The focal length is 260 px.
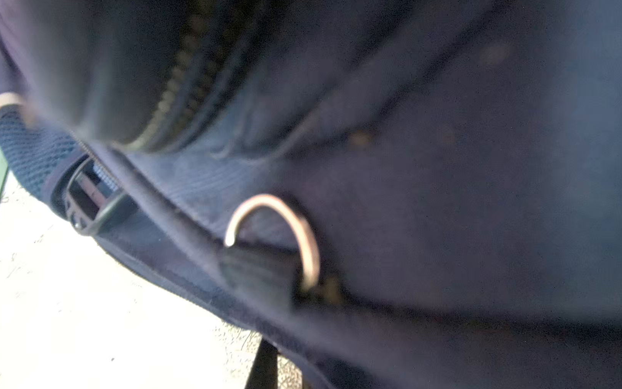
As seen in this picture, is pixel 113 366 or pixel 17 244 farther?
pixel 17 244

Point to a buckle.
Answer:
(88,200)

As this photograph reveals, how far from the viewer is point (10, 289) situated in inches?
5.96

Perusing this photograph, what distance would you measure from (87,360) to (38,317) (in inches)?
1.84

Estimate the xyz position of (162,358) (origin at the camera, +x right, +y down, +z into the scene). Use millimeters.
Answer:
(-79, 81, 130)

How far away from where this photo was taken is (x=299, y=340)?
0.080m

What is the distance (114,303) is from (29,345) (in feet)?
0.193

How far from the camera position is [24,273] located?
15.3cm

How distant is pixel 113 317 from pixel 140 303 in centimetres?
1.8

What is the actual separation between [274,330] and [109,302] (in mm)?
121

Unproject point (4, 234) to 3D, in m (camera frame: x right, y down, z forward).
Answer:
(-0.215, 0.027, 0.163)

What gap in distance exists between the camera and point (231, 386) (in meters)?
0.123

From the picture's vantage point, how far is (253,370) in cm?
7.1

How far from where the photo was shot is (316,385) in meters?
0.066

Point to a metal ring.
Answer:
(287, 229)

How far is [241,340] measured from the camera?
0.128 meters

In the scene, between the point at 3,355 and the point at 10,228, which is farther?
the point at 10,228

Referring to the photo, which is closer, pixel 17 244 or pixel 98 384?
pixel 98 384

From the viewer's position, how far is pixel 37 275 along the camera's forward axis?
0.152 meters
